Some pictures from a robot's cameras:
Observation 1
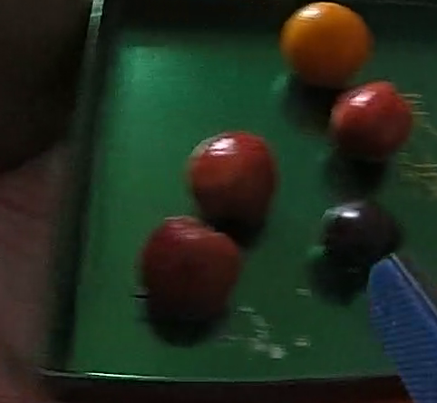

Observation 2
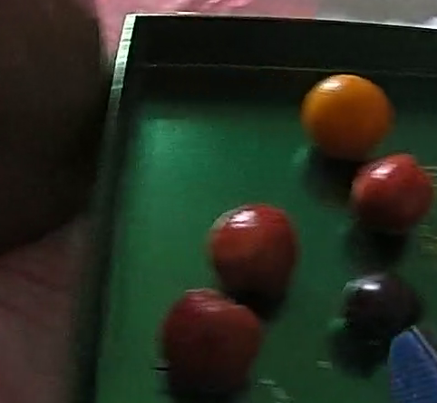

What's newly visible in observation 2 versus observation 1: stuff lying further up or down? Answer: up
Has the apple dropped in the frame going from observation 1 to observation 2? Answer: yes
